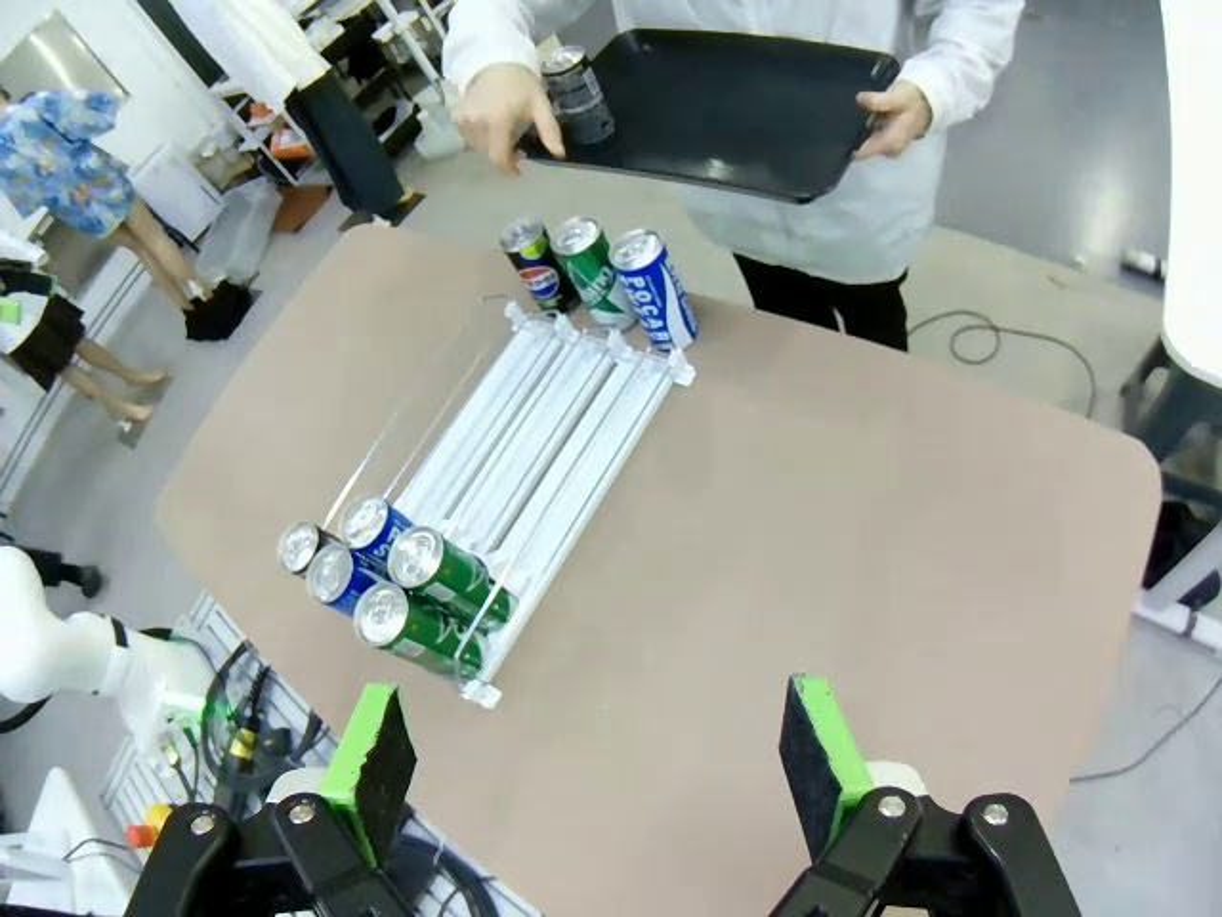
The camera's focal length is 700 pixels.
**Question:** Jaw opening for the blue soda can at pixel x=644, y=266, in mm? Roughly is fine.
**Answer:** 50 mm

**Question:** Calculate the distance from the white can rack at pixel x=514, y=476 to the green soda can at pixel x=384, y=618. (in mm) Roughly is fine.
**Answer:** 232 mm

